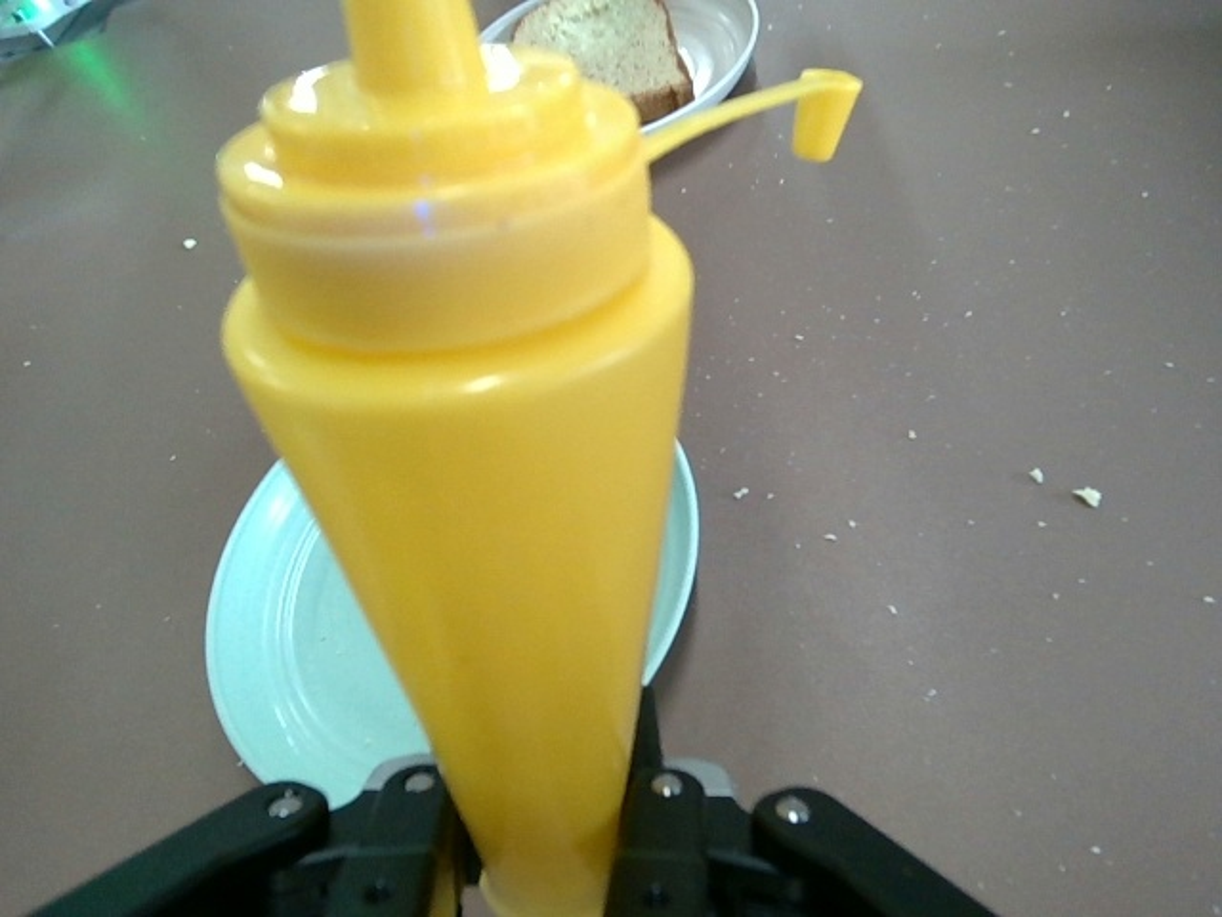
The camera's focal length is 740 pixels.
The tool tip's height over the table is 96 mm.
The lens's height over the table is 260 mm.
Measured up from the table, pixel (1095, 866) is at 0 mm.
